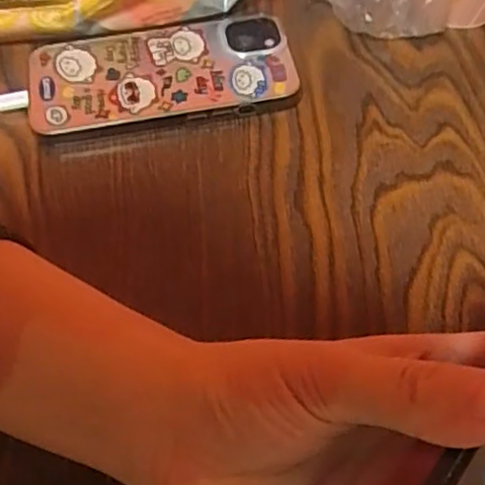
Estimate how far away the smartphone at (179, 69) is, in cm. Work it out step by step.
Opposite edges: (26, 93), (291, 53)
True span parallel to the image plane ≈ 15.3 cm
Apparent span = sqrt((291 - 26)^2 + (93 - 53)^2) = 268 px
Focal length ≈ 620 px
Depth = focal length * true span / apparent span = 620 * 15.3 / 268 = 35.4 cm
